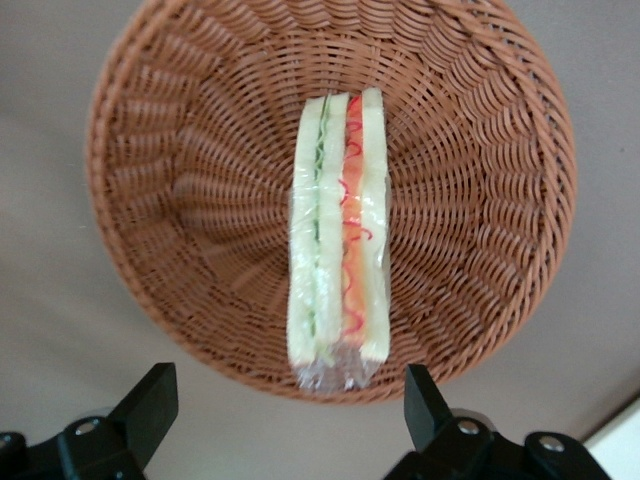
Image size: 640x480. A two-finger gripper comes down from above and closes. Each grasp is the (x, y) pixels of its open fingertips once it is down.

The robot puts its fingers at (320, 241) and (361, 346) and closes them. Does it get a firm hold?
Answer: No

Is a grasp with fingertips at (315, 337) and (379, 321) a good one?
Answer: No

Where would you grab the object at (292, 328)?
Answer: [[280, 295], [406, 298]]

